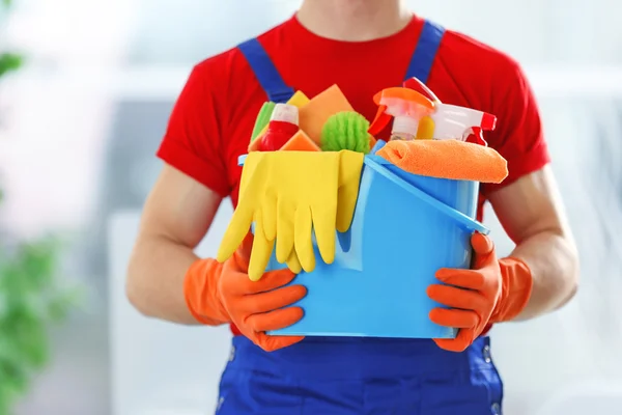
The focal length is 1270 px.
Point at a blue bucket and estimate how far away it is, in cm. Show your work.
Pixel: (390, 257)
Endpoints: (323, 334), (454, 181)
Size in the image = sqrt((454 - 323)^2 + (334 - 181)^2) = 201 px
Actual size: about 24.5 cm
Depth = focal length * actual size / size in the image = 1270 * 24.5 / 201 = 154.8 cm
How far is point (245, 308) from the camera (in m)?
1.64
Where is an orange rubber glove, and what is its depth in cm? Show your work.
Pixel: (244, 298)
Endpoints: (186, 274), (299, 320)
Size in the image = sqrt((299 - 186)^2 + (320 - 274)^2) = 122 px
Actual size: about 15.9 cm
Depth = focal length * actual size / size in the image = 1270 * 15.9 / 122 = 165.5 cm
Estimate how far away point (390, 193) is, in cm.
151.6
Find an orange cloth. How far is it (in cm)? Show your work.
Pixel: (447, 160)
Endpoints: (378, 150), (507, 168)
Size in the image = sqrt((507 - 378)^2 + (168 - 150)^2) = 130 px
Actual size: about 15.3 cm
Depth = focal length * actual size / size in the image = 1270 * 15.3 / 130 = 149.5 cm
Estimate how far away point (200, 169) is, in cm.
189.6
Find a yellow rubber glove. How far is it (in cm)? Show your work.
Pixel: (293, 206)
Endpoints: (221, 261), (361, 153)
Size in the image = sqrt((361 - 221)^2 + (261 - 153)^2) = 177 px
Actual size: about 21.1 cm
Depth = focal length * actual size / size in the image = 1270 * 21.1 / 177 = 151.4 cm
